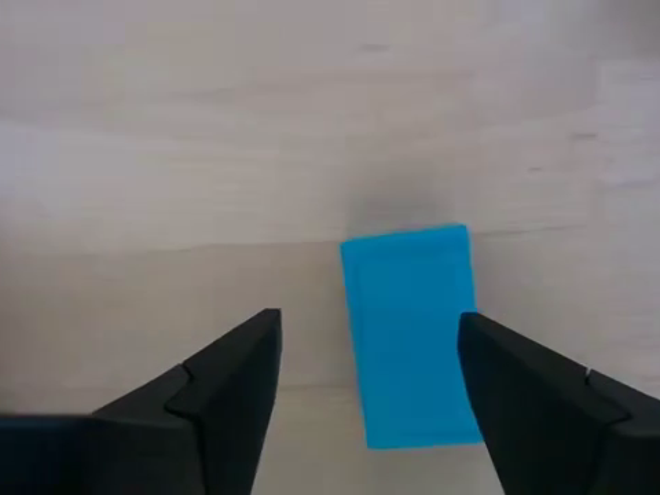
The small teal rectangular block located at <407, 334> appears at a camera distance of 12.3 cm.
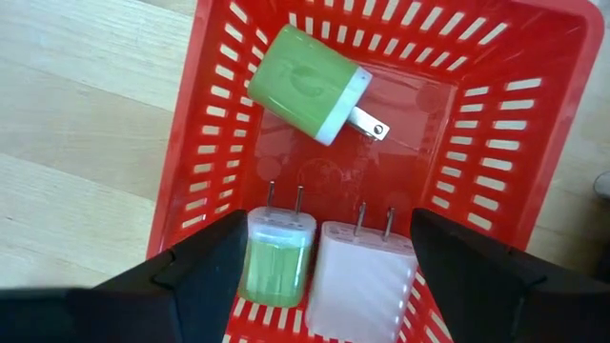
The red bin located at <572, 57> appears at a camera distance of 8.5 cm.
